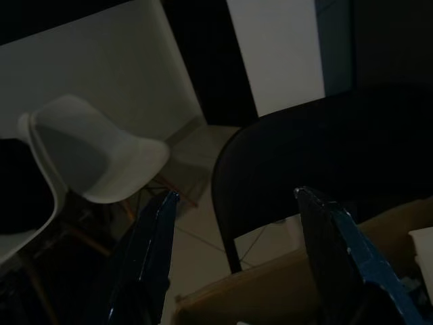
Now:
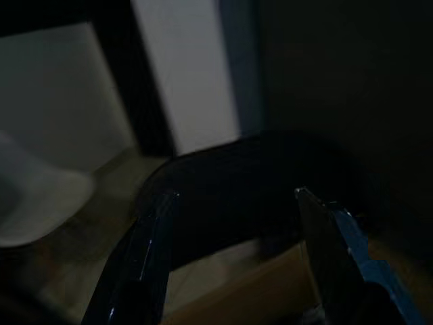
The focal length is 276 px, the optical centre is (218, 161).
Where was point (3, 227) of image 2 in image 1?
[98, 187]
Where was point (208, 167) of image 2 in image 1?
[290, 128]
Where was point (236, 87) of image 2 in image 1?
[322, 39]
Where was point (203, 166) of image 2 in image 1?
[285, 126]
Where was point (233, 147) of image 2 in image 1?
[317, 107]
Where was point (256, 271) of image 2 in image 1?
hidden
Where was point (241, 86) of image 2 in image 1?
[328, 38]
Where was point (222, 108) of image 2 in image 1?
[305, 65]
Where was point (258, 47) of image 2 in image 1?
out of view
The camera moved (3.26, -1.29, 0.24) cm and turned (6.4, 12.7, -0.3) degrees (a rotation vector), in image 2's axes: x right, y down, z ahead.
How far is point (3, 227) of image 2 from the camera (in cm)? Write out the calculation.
Match in image 1: (98, 187)
Lens distortion: small
Without the rotation = (98, 187) rotated by (-6.4, -12.7, 0.3) degrees = (12, 224)
Parallax in x = 12 - 3 = 9 px, too small to triangulate
Depth ≈ 93.4 cm
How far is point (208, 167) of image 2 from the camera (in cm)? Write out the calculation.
Match in image 1: (290, 128)
Lens distortion: small
Without the rotation = (290, 128) rotated by (-6.4, -12.7, 0.3) degrees = (227, 160)
Parallax in x = 227 - 208 = 19 px
Pixels from centre = 227 - 218 = 9 px
Depth = (focal length · move right - pixels from centre · move ahead) / parallax = (276 · 3.26 - 9 · 0.24) / 19 = (899.76 - 2.16) / 19 = 897.6 / 19 = 47.2 cm
